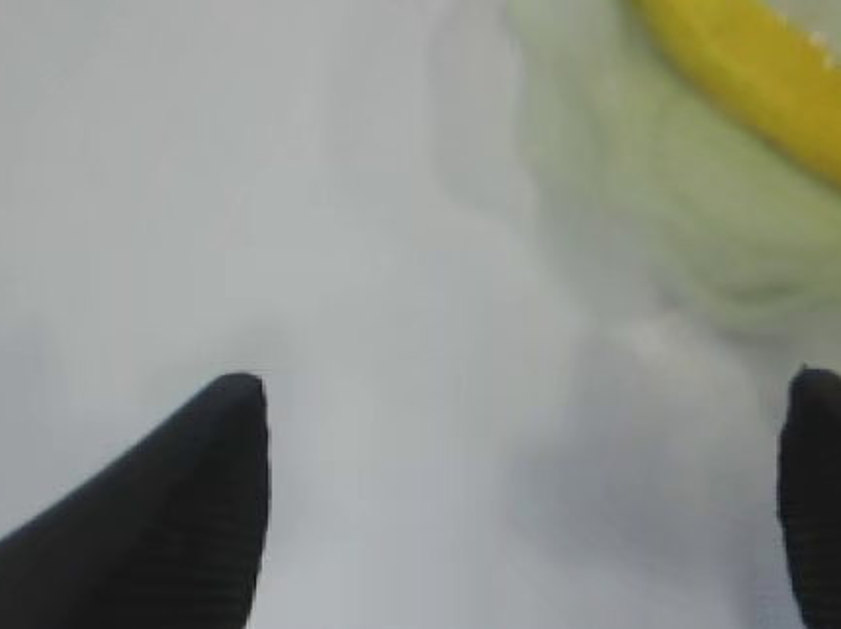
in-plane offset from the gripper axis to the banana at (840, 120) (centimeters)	right: 11.7, then down: 3.0
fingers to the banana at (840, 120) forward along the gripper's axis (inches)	9.3
